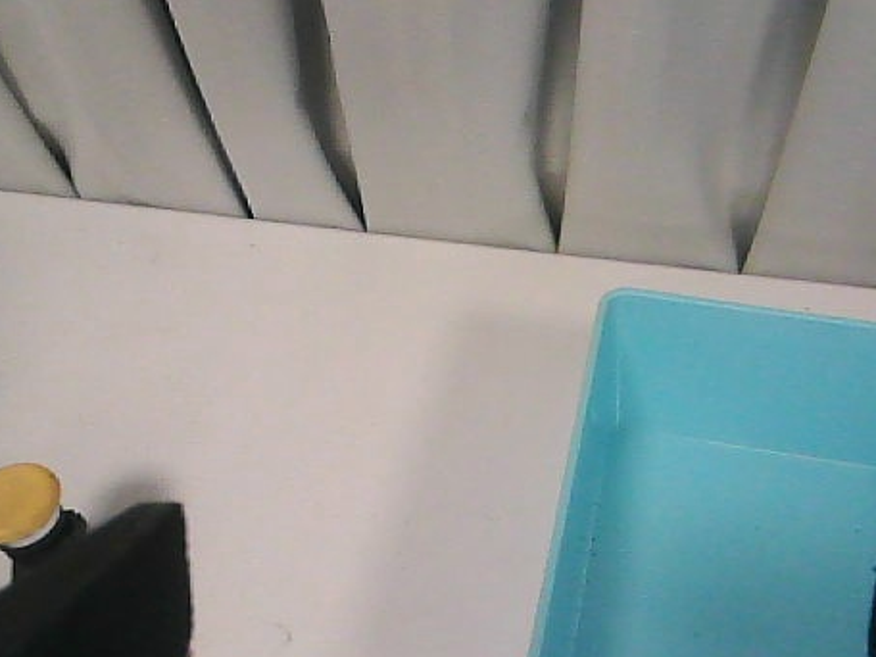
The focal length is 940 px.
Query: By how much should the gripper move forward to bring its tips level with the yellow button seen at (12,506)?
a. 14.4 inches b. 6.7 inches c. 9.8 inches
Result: c.
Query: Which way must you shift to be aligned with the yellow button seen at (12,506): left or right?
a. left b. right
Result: a.
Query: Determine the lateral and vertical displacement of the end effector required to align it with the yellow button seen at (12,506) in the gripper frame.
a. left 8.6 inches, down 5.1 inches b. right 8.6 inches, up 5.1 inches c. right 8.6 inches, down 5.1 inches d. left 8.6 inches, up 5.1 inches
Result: a.
